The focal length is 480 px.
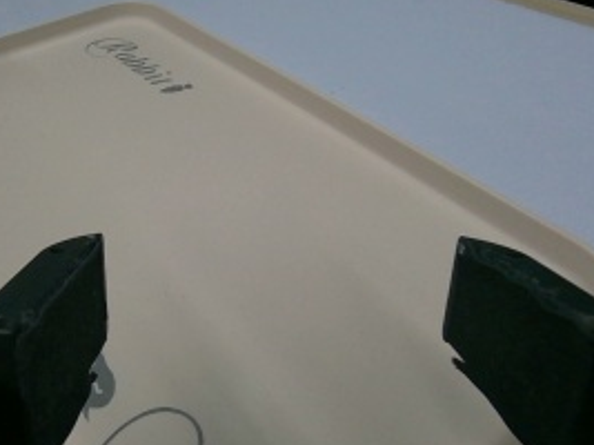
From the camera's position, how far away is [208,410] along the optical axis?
0.158 metres

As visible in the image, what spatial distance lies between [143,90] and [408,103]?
0.160m

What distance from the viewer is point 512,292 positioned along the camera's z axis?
0.084m

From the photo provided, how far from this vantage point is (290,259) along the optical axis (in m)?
0.204

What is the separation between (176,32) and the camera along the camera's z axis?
34.0cm

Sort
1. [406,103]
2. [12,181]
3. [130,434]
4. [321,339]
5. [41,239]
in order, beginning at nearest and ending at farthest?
[130,434] → [321,339] → [41,239] → [12,181] → [406,103]

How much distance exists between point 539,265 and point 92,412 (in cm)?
13.9

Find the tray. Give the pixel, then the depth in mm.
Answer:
[125,183], 232 mm

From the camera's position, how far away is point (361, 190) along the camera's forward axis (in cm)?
23.6

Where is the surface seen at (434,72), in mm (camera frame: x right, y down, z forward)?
(86, -95, 322)

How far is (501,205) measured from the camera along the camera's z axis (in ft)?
0.729

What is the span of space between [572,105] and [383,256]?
0.170 meters

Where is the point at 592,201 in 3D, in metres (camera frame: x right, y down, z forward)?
(0.136, -0.010, 0.245)

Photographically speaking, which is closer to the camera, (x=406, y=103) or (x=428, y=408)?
(x=428, y=408)

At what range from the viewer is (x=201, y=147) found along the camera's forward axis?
0.833ft

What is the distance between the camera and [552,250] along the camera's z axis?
211 millimetres

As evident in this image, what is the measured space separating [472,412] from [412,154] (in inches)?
4.85

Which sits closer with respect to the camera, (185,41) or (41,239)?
(41,239)
